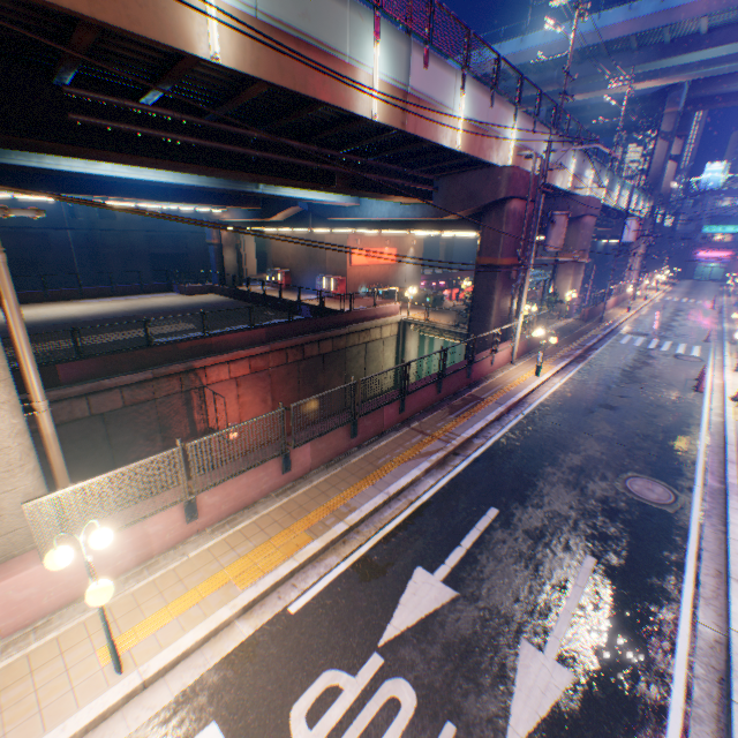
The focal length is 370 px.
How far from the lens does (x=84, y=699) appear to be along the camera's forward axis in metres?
4.98

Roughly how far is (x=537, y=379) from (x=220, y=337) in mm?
15380

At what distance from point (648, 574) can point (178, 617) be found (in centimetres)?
883

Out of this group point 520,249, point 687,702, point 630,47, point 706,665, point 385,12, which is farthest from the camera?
point 630,47

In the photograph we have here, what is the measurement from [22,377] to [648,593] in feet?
63.0

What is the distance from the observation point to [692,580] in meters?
7.28

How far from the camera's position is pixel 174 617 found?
6070 mm

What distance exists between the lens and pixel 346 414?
10906mm

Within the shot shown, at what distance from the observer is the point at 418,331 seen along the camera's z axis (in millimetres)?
29031

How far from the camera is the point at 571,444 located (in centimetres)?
1204

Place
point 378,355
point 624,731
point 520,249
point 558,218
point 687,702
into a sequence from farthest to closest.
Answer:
point 378,355 > point 520,249 > point 558,218 > point 687,702 > point 624,731

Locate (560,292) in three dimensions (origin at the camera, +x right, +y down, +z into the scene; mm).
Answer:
(15715, -6277, 30203)

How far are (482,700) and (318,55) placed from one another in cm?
1374

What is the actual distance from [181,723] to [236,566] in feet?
7.56

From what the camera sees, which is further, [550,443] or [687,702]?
[550,443]

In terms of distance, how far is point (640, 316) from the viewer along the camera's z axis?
33.8 m

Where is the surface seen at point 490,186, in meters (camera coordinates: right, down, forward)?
(5.89, -8.85, 17.88)

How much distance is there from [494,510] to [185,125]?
1348 cm

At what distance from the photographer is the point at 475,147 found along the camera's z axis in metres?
15.8

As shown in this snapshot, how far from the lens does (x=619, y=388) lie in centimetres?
1689

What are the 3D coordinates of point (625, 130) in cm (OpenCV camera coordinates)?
(4211, -3908, 6056)

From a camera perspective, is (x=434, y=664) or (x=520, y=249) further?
(x=520, y=249)

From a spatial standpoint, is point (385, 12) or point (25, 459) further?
point (385, 12)
